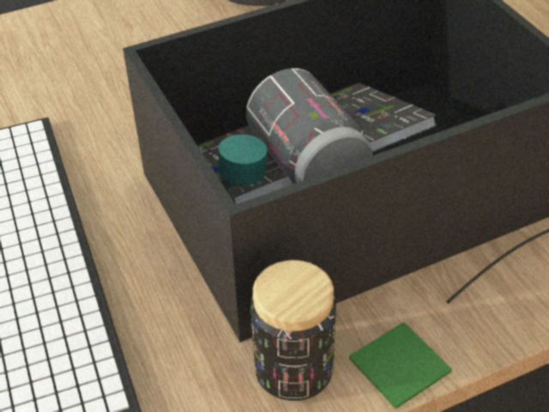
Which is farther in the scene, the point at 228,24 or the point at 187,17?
the point at 187,17

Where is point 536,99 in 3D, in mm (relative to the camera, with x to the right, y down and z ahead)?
(238, -96, 814)

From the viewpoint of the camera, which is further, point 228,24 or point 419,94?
point 419,94

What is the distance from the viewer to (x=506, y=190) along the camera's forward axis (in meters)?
0.875

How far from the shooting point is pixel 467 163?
817 mm

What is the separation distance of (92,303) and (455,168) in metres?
0.363

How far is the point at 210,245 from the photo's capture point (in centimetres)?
81.5

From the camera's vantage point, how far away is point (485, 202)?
872mm

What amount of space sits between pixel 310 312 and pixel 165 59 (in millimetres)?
330

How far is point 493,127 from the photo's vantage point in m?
0.800

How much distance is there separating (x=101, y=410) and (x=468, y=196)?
1.280 feet

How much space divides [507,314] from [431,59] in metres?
0.362

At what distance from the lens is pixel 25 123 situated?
41.36 inches

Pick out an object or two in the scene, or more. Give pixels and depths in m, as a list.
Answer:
- cylinder (242, 160): 0.809 m

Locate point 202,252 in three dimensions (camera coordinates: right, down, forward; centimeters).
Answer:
(-6.8, 4.5, 85.6)

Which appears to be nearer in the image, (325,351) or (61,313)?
(325,351)

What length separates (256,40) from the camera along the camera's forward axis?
3.090 feet

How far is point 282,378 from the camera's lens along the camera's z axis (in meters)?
0.764
